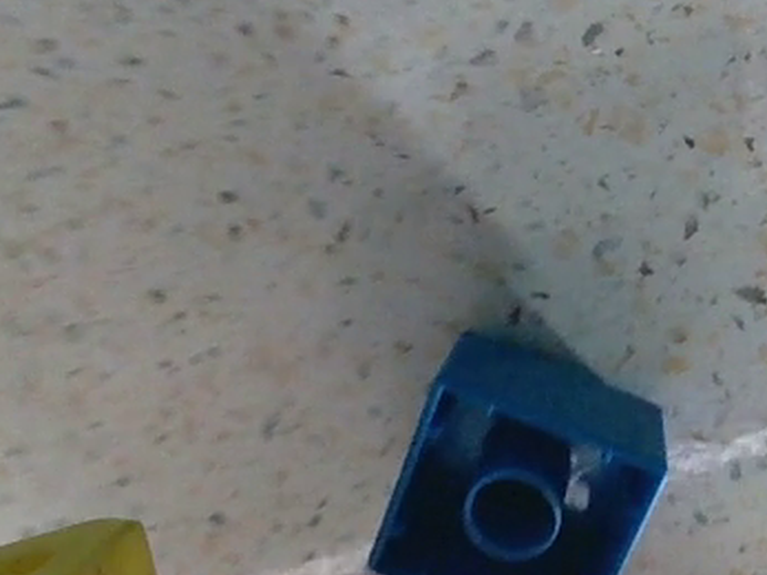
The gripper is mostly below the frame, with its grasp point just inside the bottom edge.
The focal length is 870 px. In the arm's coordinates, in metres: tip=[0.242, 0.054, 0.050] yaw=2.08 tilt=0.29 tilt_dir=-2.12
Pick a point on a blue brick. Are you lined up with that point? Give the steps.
Blue brick: pixel (531, 476)
Where the gripper would land: (529, 468)
Gap right in the picture ≈ 0.000 m
Gap up in the picture ≈ -0.001 m
Picture right, in the arm's axes = (cos(yaw), sin(yaw)) = (cos(2.08), sin(2.08)) = (-0.487, 0.873)
Picture up, in the arm's axes = (-sin(yaw), cos(yaw)) = (-0.873, -0.487)
Move = gap right × picture right + gap up × picture up = 0.000 × (-0.487, 0.873) + (-0.001) × (-0.873, -0.487) = (0.001, 0.000) m
Target = tip + move = (0.242, 0.054) + (0.001, 0.000) = (0.243, 0.054) m
Length of the move = √(0.001² + 0.000²) = 0.001 m
Lined up (within 0.02 m)? 0.001 < 0.02, so yes
